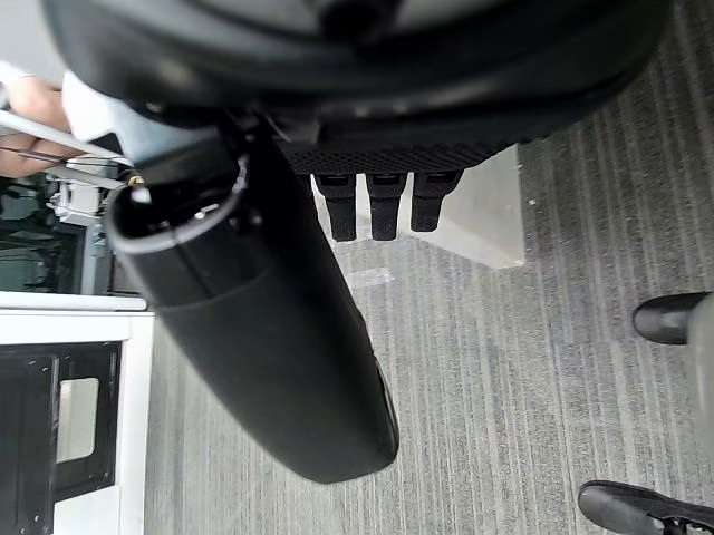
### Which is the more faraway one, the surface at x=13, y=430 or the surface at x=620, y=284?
Measured from the camera, the farther of the surface at x=13, y=430 and the surface at x=620, y=284 is the surface at x=13, y=430.

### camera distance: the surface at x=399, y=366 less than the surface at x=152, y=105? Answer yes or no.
no

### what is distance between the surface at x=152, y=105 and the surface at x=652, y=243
As the crow flies, the surface at x=152, y=105 to the surface at x=652, y=243 is 64.4 cm.

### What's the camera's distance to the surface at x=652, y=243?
From where the picture was taken, the surface at x=652, y=243 is about 49.7 cm away.

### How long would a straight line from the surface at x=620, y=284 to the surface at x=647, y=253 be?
The distance from the surface at x=620, y=284 to the surface at x=647, y=253 is 5.8 cm.

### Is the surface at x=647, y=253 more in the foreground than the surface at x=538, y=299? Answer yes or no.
yes

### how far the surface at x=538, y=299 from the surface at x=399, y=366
From the surface at x=538, y=299 to the surface at x=399, y=366 it is 32.0 cm.

